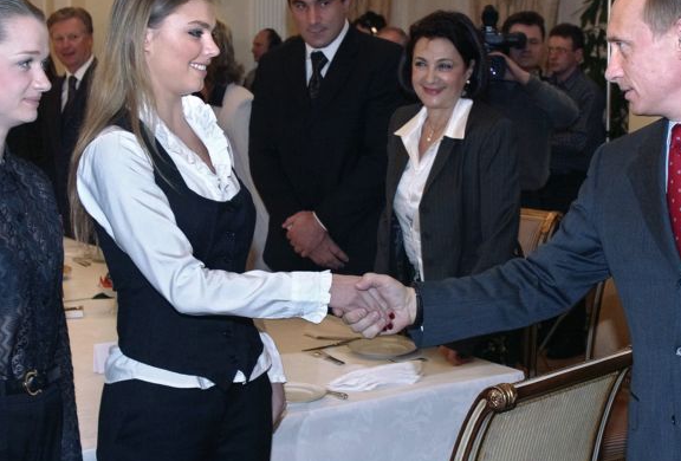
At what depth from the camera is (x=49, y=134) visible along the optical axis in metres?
6.35

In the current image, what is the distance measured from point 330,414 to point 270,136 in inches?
77.8

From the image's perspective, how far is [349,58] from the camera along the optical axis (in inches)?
175

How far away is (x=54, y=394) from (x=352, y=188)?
2245mm

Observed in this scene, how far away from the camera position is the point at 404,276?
3.58 m

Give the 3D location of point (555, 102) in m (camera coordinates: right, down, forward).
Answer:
(0.89, -0.53, 5.11)

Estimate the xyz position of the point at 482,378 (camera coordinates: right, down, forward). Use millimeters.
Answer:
(345, 360, 2987)

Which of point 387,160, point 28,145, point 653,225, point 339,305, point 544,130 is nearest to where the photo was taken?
point 653,225

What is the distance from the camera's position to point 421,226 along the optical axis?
3531 mm

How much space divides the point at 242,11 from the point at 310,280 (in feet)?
21.7

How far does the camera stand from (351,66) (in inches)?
175

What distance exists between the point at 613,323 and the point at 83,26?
3.72 metres

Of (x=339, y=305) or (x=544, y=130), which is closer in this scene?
(x=339, y=305)

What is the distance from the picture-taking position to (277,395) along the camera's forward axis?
2560 millimetres

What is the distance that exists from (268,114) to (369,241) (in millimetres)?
629

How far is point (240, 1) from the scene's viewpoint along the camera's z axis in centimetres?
875

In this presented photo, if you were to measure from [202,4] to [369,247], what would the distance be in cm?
207

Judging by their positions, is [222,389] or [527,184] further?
[527,184]

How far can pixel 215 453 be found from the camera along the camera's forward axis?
2.37 m

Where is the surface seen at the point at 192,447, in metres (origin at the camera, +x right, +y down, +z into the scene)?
(-0.27, 0.40, 2.29)

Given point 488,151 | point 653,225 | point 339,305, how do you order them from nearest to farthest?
1. point 653,225
2. point 339,305
3. point 488,151

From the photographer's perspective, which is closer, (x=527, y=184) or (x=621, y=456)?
(x=621, y=456)

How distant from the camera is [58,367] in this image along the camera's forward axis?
7.30 ft
